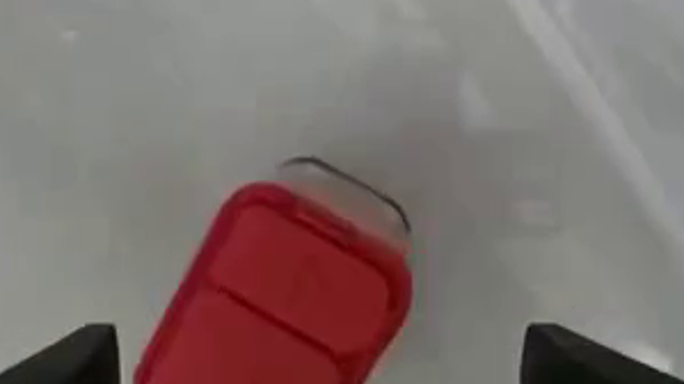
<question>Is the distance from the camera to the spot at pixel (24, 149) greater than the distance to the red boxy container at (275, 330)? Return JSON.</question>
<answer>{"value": true}</answer>
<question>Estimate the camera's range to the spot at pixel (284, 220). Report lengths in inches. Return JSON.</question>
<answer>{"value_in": 6.3}</answer>
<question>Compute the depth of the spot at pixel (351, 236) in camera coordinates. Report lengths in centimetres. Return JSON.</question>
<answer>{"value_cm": 16.3}</answer>
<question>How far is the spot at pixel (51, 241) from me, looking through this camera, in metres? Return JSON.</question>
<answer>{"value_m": 0.254}</answer>
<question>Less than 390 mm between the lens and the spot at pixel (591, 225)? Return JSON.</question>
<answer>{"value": true}</answer>
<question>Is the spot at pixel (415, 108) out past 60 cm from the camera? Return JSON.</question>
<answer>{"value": false}</answer>
